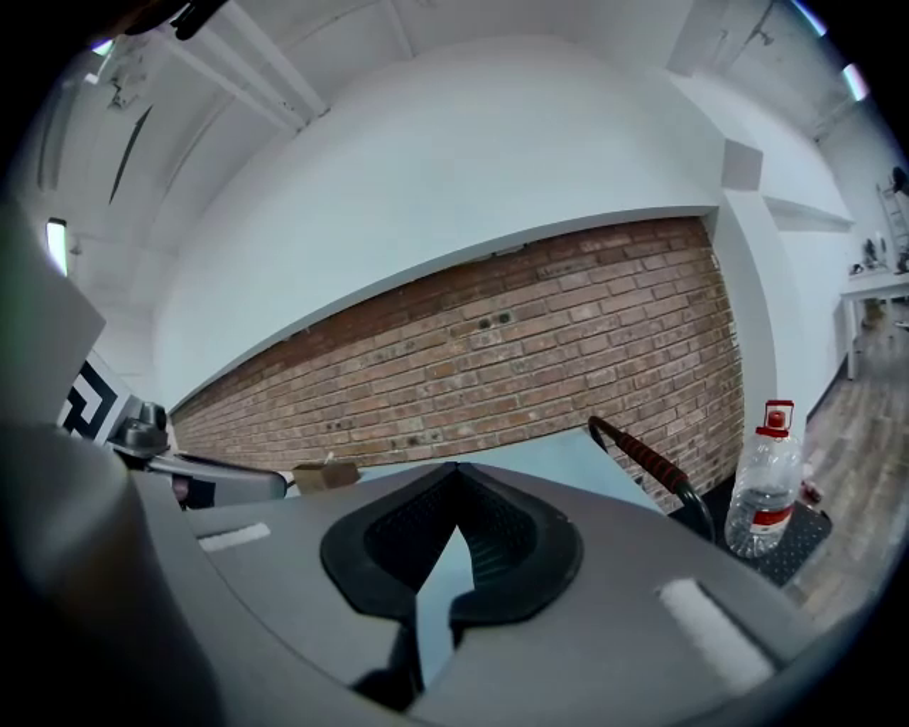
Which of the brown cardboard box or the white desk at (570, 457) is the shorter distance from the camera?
the white desk
